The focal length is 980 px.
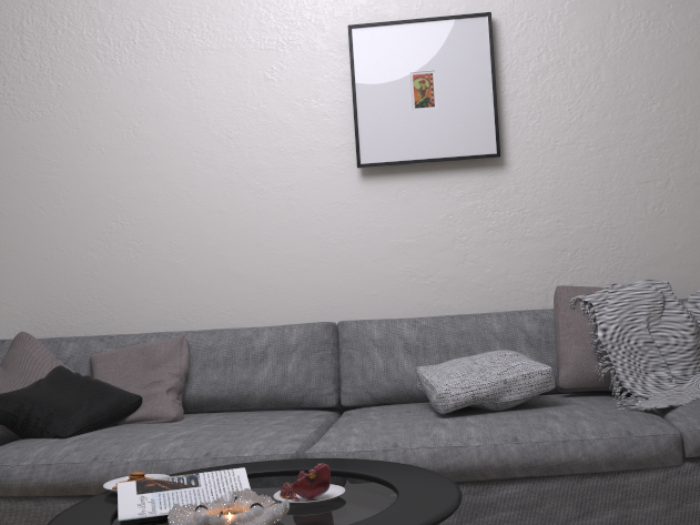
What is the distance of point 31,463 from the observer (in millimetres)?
3037

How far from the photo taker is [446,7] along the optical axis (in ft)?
13.0

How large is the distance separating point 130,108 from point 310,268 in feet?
3.34

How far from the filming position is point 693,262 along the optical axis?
3849mm

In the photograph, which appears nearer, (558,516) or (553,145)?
(558,516)

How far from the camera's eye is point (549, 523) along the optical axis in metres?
2.81

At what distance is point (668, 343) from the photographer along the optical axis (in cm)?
335

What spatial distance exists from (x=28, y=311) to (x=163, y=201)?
2.48 feet

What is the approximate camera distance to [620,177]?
388cm

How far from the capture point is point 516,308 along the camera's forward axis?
3951 mm

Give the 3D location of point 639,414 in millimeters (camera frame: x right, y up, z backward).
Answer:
(885, -464, -2982)

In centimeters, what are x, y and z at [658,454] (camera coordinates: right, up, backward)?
(87, -54, -275)

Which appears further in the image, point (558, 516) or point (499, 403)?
point (499, 403)

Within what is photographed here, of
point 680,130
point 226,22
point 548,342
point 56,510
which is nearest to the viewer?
point 56,510

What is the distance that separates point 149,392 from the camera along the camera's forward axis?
11.8 feet

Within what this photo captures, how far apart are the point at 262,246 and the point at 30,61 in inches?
50.3

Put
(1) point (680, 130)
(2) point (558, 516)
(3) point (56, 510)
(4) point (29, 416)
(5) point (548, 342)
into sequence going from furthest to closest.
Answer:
(1) point (680, 130)
(5) point (548, 342)
(4) point (29, 416)
(3) point (56, 510)
(2) point (558, 516)

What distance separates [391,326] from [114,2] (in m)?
1.82

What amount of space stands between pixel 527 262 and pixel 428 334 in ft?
1.86

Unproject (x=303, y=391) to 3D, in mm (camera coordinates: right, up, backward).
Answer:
(-173, -480, -3672)

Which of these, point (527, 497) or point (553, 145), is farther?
point (553, 145)

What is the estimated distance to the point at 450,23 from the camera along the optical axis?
390 cm

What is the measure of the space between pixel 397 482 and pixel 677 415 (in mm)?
1052
